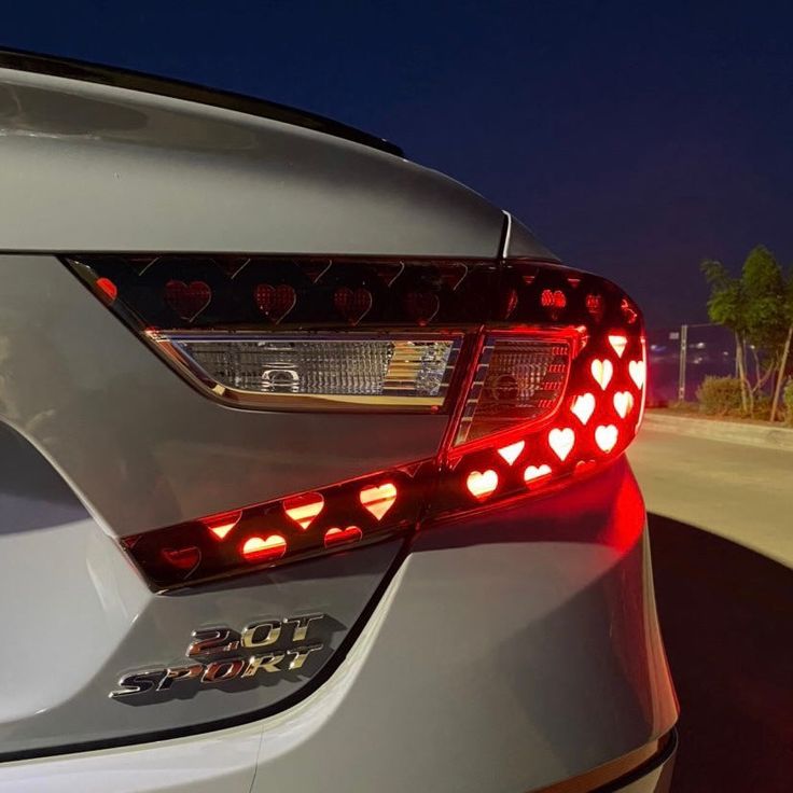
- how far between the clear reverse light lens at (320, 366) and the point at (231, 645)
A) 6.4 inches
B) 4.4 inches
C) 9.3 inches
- C) 9.3 inches
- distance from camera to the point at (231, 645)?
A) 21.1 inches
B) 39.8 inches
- B) 39.8 inches
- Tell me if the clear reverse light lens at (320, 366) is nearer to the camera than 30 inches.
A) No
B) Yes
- A) No
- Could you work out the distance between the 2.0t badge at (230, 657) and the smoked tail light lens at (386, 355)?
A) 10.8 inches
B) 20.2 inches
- A) 10.8 inches
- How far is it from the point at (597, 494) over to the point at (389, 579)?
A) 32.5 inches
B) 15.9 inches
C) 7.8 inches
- C) 7.8 inches
